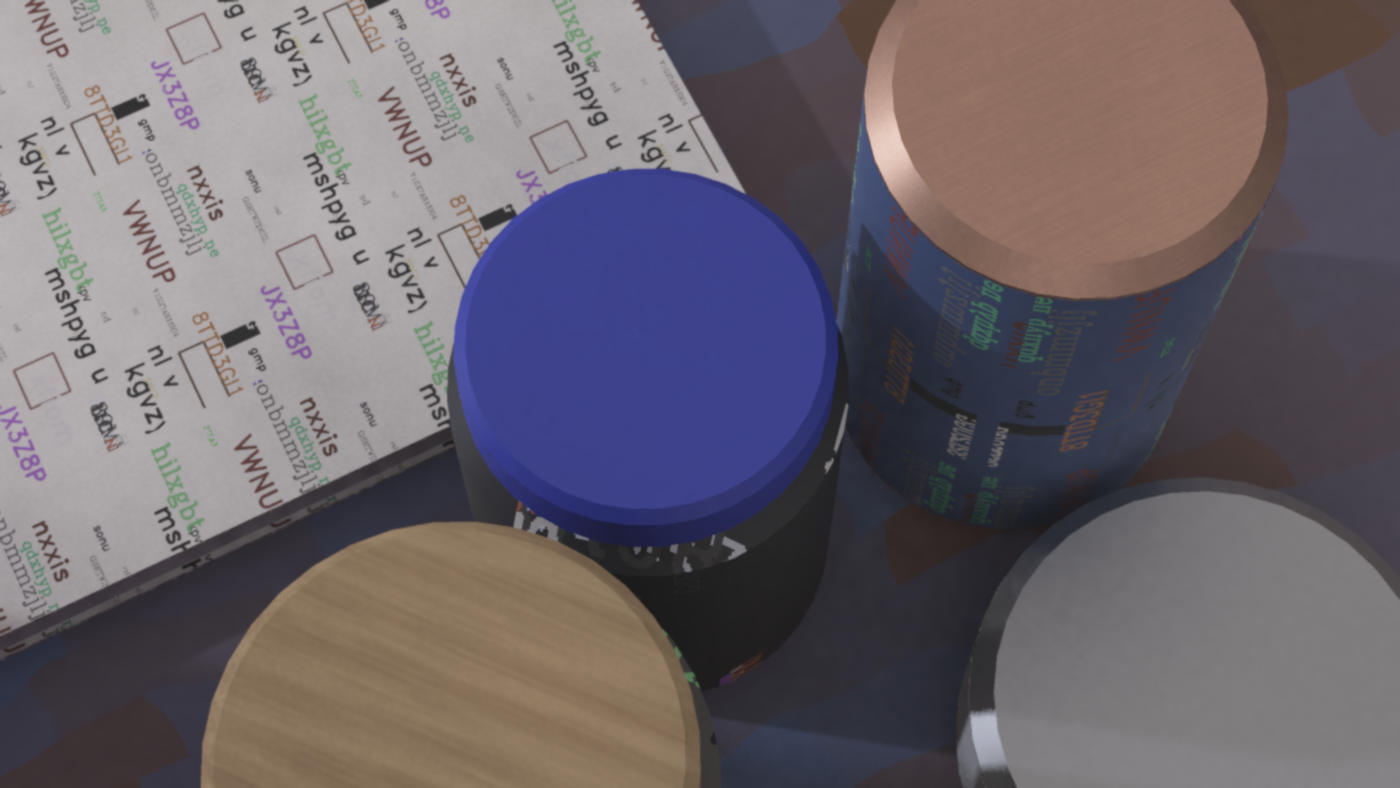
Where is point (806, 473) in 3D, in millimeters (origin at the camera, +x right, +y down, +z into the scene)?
(17, 13, 438)

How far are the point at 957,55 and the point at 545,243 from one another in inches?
2.80

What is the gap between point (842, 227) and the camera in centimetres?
54.7

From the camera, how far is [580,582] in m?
0.375

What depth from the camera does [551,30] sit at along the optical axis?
1.801 feet

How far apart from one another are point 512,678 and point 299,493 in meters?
0.153

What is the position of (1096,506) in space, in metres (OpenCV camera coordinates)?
(0.071, 0.020, 0.492)

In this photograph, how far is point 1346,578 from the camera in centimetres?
48.4

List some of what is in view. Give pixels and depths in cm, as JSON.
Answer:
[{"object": "can", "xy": [1045, 239], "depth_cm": 41.3}]

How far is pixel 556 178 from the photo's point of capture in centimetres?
53.7

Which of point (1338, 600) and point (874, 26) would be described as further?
point (874, 26)

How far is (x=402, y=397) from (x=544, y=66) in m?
0.075

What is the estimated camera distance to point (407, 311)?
1.730 ft

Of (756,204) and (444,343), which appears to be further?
(444,343)

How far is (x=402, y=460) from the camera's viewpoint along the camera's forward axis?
52.7 centimetres

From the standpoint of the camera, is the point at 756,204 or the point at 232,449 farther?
the point at 232,449

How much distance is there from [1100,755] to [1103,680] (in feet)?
0.044

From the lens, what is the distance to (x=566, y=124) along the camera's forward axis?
1.776 ft
